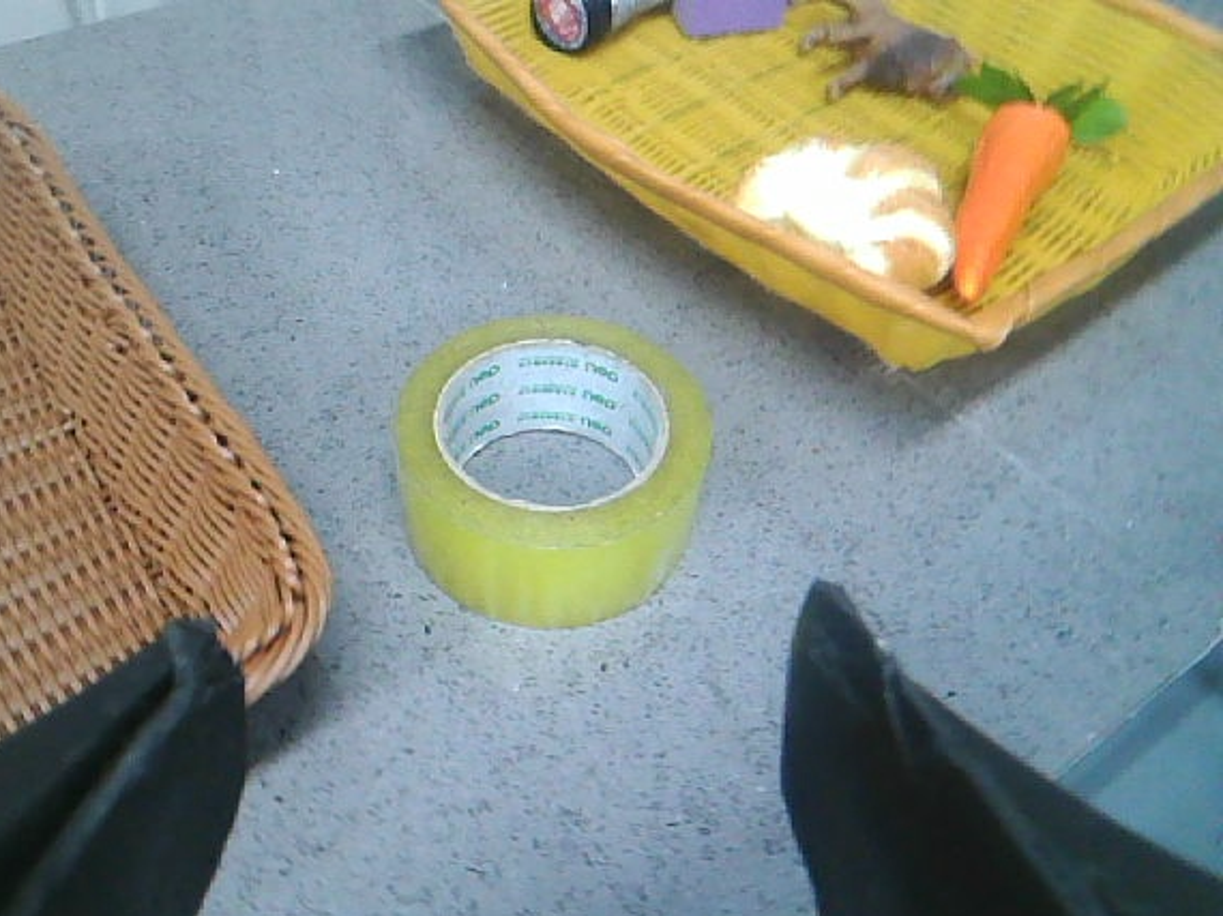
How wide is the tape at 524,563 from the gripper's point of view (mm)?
approx. 101 millimetres
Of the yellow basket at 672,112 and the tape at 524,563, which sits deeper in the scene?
the yellow basket
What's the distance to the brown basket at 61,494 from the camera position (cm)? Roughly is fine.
approx. 38 centimetres
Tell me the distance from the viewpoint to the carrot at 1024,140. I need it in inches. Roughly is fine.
approx. 19 inches
